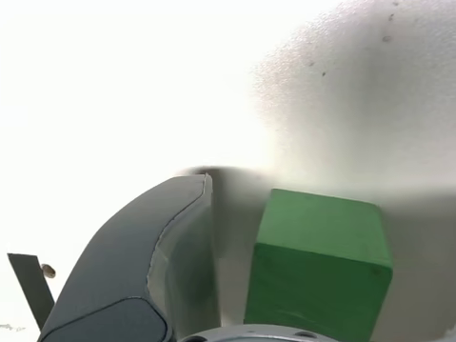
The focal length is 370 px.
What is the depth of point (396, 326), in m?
0.157
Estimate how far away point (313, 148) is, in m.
0.132
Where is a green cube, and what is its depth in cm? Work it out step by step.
Pixel: (317, 268)
Endpoints: (254, 254), (392, 277)
Size in the image = sqrt((392 - 254)^2 + (277 - 254)^2) = 140 px
Real size: about 3.9 cm
Distance from the camera = focal length * real size / size in the image = 370 * 3.9 / 140 = 10.3 cm
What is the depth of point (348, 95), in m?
0.121
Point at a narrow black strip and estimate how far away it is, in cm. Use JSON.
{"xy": [30, 285], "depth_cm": 20.9}
